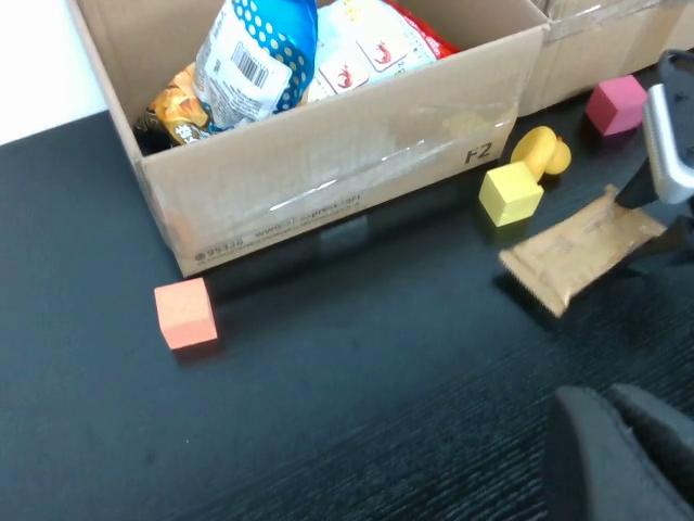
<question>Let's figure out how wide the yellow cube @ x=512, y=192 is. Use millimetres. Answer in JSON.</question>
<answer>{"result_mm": 49}</answer>
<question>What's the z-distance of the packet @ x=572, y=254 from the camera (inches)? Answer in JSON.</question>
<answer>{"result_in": 21.8}</answer>
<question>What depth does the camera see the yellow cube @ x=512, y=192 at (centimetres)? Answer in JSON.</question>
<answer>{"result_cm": 56.4}</answer>
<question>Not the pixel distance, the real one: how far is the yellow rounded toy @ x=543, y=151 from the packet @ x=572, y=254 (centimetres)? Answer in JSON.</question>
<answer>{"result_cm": 10.2}</answer>
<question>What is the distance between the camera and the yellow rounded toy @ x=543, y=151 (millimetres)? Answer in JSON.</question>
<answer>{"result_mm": 592}</answer>
